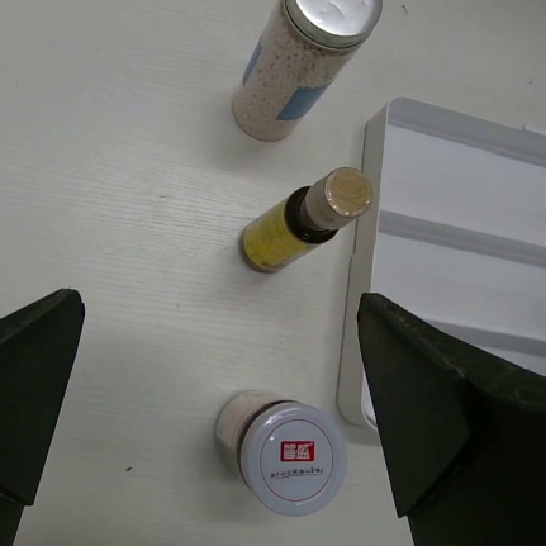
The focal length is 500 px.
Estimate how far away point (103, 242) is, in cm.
37.3
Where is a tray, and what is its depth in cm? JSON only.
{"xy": [504, 234], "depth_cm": 45.2}
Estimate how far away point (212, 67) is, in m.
0.420
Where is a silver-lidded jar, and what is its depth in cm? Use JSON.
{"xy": [327, 13], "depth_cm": 27.9}
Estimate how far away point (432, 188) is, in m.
0.445
